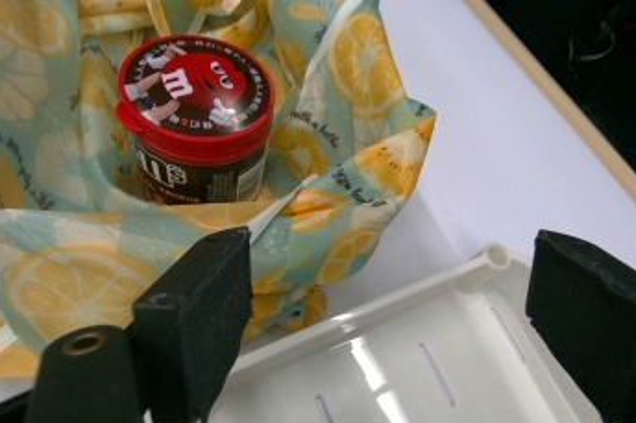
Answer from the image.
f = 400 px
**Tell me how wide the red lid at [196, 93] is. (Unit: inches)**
2.4 inches

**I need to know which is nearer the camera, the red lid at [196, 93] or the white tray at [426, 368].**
The red lid

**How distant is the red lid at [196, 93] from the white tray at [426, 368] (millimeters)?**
178 millimeters

